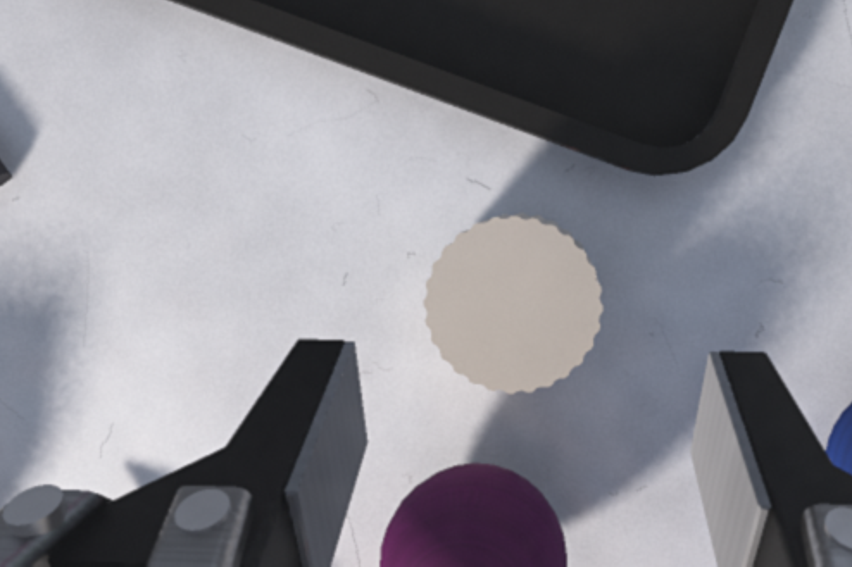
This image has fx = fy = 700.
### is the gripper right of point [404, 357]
yes

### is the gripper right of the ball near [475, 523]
yes

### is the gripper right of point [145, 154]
yes

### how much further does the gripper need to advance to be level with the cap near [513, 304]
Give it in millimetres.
approx. 55 mm

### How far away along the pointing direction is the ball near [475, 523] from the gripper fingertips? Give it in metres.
approx. 0.026 m

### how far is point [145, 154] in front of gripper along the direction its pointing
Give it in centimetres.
approx. 9.4 cm

